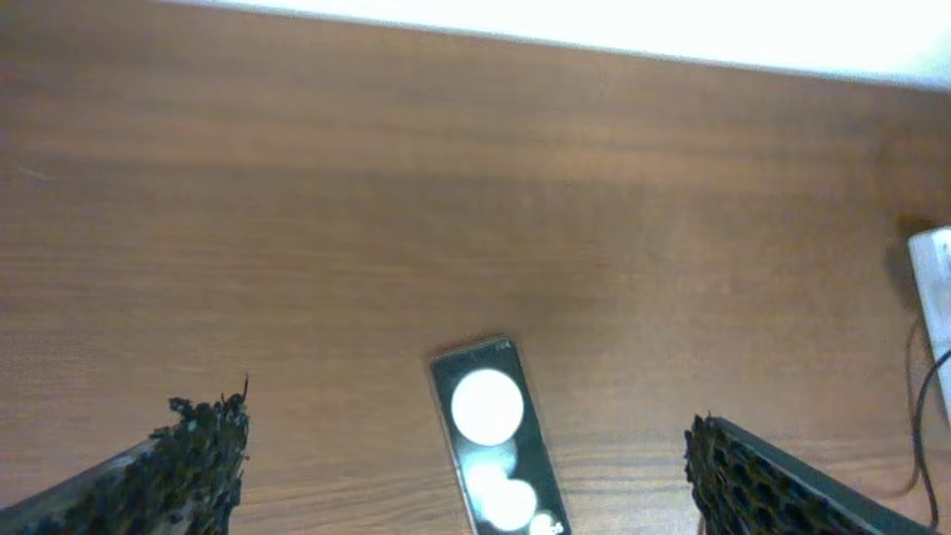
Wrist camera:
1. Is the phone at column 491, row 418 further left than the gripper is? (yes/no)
no
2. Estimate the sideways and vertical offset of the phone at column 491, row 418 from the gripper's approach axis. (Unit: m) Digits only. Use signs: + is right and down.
(0.012, 0.198)
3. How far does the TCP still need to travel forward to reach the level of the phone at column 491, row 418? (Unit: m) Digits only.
0.215
